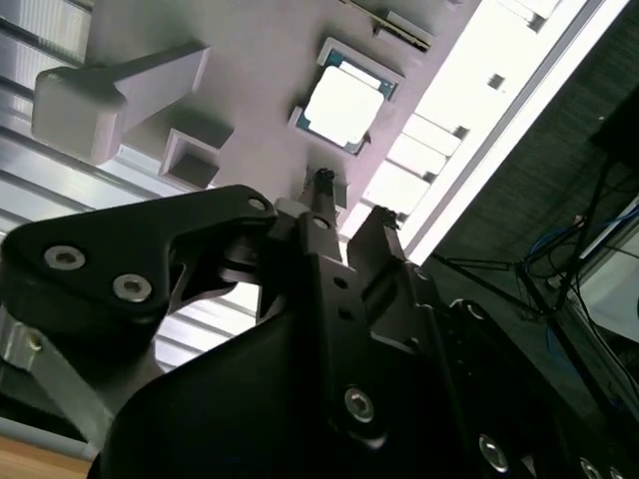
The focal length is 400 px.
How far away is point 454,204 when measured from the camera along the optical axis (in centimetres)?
31.8

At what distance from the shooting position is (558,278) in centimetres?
130.0

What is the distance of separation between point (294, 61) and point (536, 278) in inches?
51.10

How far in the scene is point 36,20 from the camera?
0.263 metres

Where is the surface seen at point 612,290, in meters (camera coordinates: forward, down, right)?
(1.194, 0.163, 0.899)

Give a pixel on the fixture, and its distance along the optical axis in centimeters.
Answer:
(260,60), 26.3 centimeters

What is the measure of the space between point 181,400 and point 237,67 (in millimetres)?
253

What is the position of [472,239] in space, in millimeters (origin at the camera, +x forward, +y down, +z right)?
(1292, 5, 506)

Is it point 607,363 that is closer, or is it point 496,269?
point 607,363

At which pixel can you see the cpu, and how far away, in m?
[344, 100], 0.259 m

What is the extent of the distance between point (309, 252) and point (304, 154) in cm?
20.7

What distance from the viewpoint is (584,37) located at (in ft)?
0.823

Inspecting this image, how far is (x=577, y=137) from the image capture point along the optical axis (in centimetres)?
109.8

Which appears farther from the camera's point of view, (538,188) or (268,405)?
(538,188)

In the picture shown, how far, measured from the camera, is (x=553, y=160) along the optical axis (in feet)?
3.732

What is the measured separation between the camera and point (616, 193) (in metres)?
1.159

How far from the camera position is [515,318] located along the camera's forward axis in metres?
1.441

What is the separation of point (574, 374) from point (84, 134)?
1899 millimetres

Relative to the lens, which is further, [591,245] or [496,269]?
[496,269]
